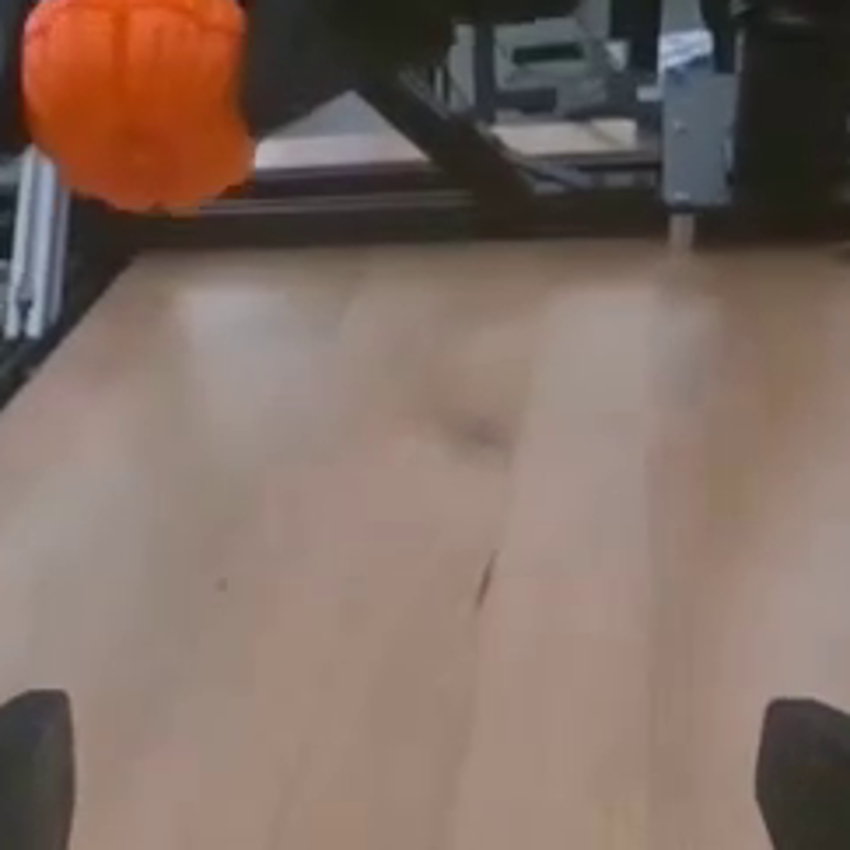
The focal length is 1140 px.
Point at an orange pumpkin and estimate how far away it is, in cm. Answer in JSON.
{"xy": [145, 138], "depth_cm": 22.6}
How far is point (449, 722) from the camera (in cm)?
32.3
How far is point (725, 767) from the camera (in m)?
0.296
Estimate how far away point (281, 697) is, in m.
0.341
